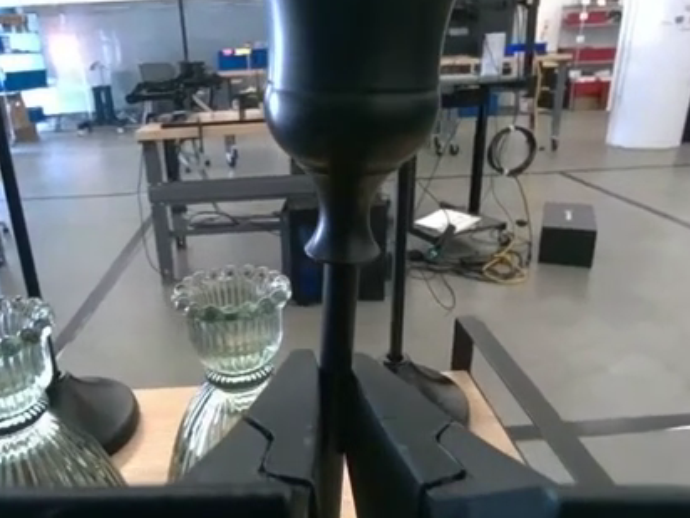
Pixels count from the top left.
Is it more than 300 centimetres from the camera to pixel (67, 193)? Yes.
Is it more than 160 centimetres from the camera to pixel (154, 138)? Yes.
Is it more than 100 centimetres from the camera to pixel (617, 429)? Yes.
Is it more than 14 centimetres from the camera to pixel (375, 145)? No.
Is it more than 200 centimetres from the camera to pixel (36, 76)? Yes.
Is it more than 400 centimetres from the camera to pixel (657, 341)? No.
